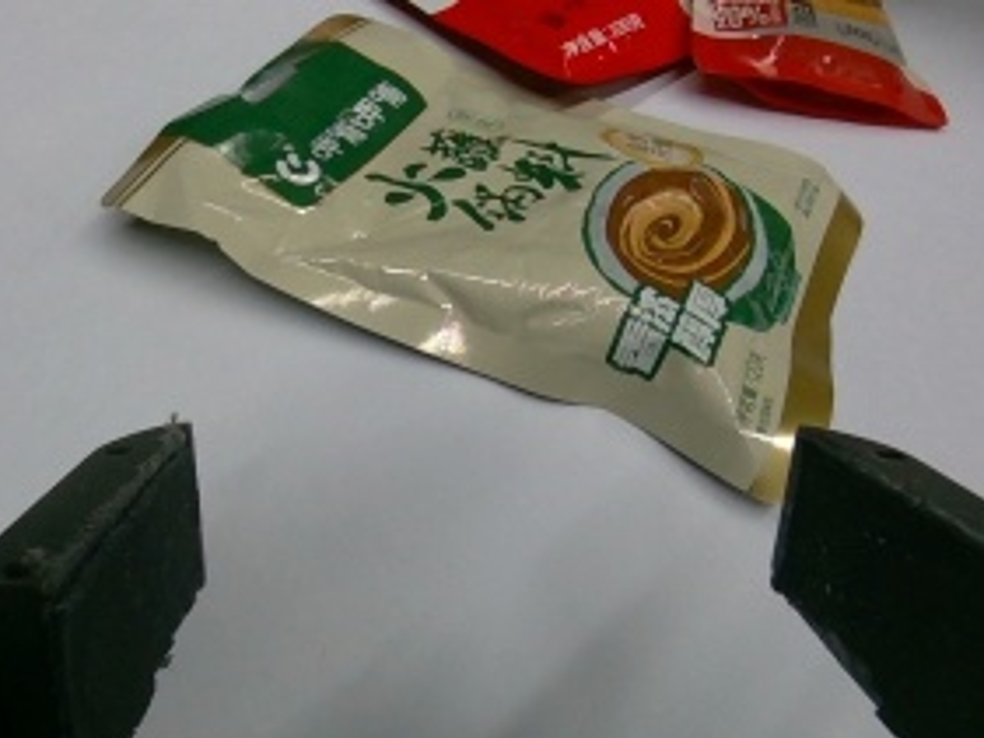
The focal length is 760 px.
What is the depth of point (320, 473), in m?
0.158
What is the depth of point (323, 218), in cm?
19.4
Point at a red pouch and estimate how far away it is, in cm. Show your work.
Location: (807, 50)
Edge pixels: (694, 41), (906, 64)
Size in the image = √((906 − 694)² + (64 − 41)²) = 213 px
True size ≈ 7.2 cm
Depth = focal length × true size ÷ size in the image = 760 × 7.2 ÷ 213 = 25.7 cm
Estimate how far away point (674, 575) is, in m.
0.151
